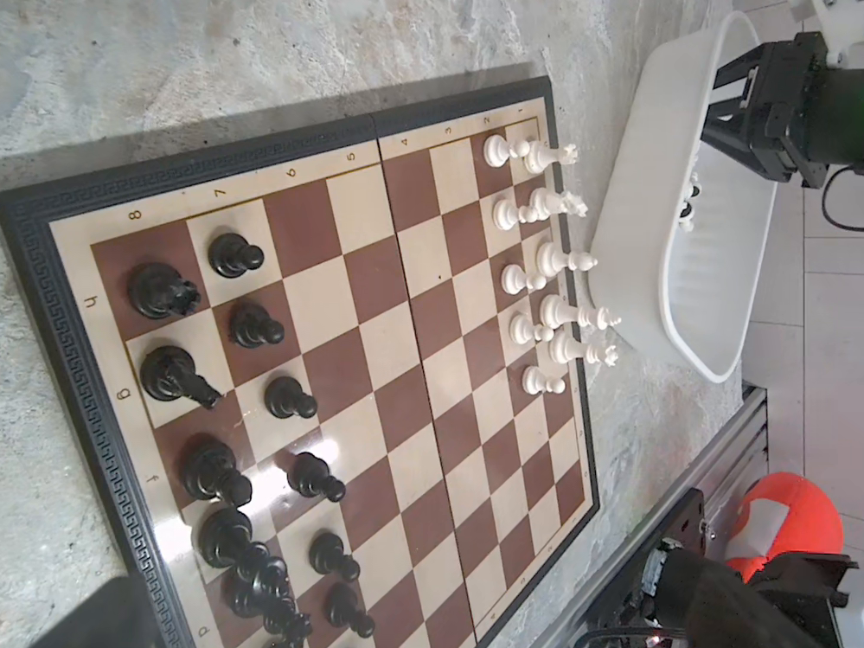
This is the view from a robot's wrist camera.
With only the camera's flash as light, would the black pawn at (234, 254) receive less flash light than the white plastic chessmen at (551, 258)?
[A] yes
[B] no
[B]

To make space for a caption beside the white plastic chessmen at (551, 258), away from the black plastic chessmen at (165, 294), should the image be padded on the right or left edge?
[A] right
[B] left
[A]

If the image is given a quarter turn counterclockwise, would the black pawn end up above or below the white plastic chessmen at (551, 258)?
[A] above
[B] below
[B]

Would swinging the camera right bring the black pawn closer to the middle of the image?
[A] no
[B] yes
[A]

